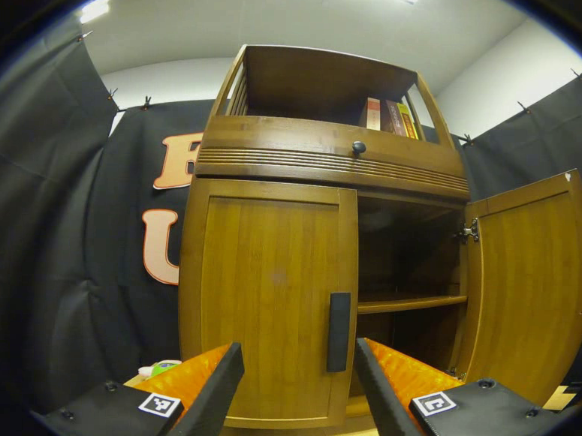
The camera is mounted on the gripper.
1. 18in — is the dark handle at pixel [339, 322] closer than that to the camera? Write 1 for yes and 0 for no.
1
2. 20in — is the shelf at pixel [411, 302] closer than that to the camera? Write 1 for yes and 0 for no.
1
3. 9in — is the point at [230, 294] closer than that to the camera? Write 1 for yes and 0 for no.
0
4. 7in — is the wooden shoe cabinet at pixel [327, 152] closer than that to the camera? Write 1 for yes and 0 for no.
0
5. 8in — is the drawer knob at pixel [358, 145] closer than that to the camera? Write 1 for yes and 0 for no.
0
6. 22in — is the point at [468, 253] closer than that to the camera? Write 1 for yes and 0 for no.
1
